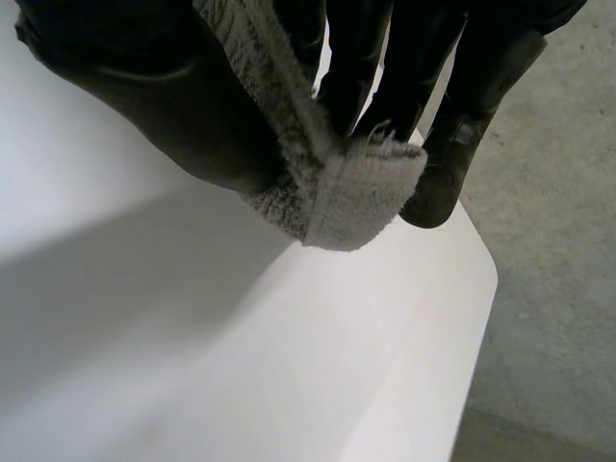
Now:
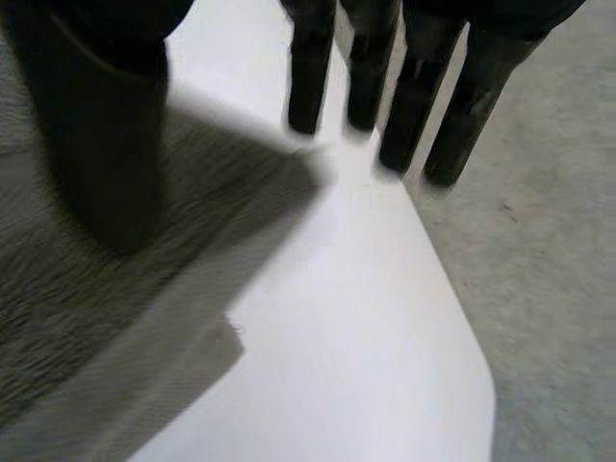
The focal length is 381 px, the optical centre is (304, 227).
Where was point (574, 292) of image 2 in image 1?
[550, 193]
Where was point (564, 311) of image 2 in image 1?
[545, 208]
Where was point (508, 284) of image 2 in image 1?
[502, 193]
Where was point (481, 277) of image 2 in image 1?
[481, 191]
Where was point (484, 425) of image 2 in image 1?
[487, 294]
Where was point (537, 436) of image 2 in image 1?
[533, 307]
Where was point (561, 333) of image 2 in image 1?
[544, 225]
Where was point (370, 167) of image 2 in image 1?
hidden
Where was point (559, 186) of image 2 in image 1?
[532, 113]
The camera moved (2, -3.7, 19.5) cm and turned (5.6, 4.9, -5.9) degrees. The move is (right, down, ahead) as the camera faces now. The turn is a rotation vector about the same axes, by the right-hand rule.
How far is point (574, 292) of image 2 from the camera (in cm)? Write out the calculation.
Same point in image 1: (550, 193)
Lens distortion: small
With the camera's turn undone = (550, 193) rotated by (-5.6, -4.9, 5.9) degrees = (506, 254)
Disparity in x = 506 - 574 = -68 px
Pixels from centre = 506 - 304 = 202 px
Depth = (focal length * move right - pixels from centre * move ahead) / disparity = (381 * 2 - 202 * 19.5) / (-68) = (762 - 3939) / (-68) = -3177 / (-68) = 46.7 cm
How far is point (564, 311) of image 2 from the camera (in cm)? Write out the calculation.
Same point in image 1: (545, 208)
Lens distortion: small
With the camera's turn undone = (545, 208) rotated by (-5.6, -4.9, 5.9) degrees = (501, 267)
Disparity in x = 501 - 564 = -63 px
Pixels from centre = 501 - 304 = 197 px
Depth = (focal length * move right - pixels from centre * move ahead) / disparity = (381 * 2 - 197 * 19.5) / (-63) = (762 - 3841.5) / (-63) = -3079.5 / (-63) = 48.9 cm
